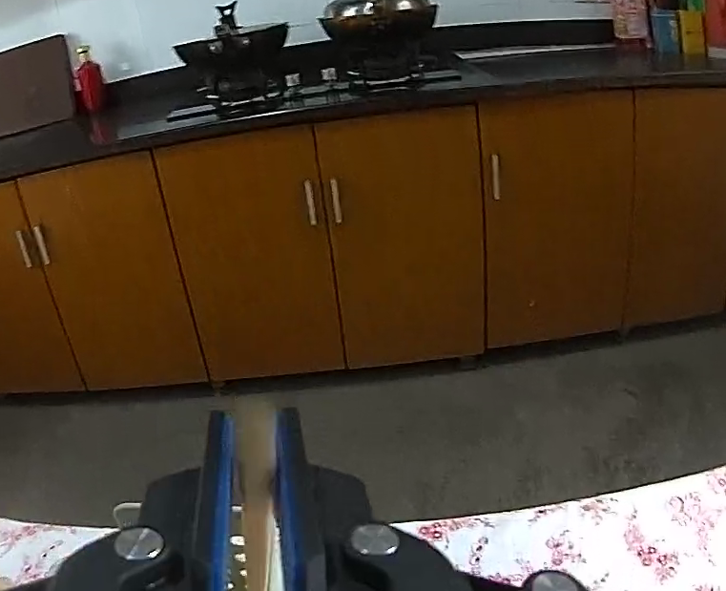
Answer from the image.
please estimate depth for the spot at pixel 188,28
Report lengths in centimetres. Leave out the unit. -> 157.8
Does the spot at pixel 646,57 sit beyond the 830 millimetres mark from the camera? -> yes
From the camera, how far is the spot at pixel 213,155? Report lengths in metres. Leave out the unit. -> 1.229
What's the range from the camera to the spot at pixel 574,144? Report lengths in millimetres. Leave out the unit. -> 1260
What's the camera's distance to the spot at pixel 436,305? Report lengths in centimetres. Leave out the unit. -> 143.6
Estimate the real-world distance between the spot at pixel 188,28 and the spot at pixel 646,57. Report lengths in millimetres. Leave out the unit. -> 1338
